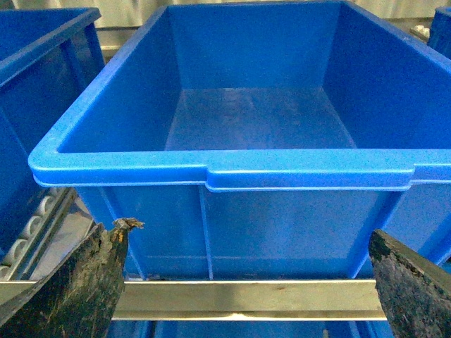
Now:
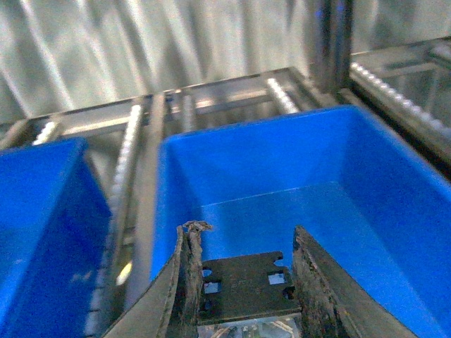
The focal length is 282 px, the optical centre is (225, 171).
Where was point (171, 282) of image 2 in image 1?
on the gripper
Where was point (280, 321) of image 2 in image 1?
out of view
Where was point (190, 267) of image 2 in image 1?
on the gripper
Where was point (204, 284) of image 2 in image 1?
on the gripper
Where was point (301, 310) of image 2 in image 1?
on the gripper
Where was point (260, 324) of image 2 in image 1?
out of view
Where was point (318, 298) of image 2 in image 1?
on the gripper
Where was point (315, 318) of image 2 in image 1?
on the gripper
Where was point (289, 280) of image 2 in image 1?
on the gripper
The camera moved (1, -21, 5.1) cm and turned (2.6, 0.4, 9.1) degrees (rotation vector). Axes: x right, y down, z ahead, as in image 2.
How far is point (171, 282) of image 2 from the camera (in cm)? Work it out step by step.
In image 1: it moves with the camera, so can't triangulate
Depth by eye ≈ 7.1 cm
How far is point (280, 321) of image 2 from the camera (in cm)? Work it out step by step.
In image 1: out of view, so can't triangulate
Depth by eye ≈ 8.5 cm
